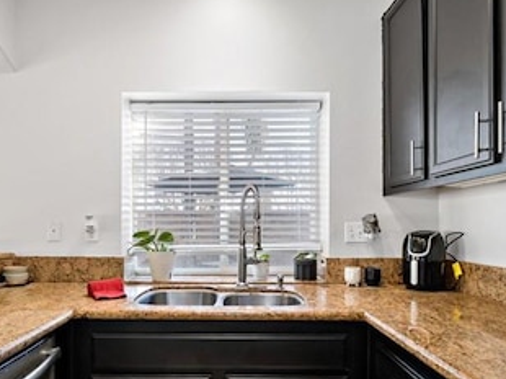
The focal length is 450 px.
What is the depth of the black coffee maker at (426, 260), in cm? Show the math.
Endpoints: (423, 230), (423, 290)
Real size ≈ 29.4 cm
Size in pixels = 290 − 230 = 60 px
Distance = focal length × real size / size in pixels = 450 × 29.4 / 60 = 220.5 cm
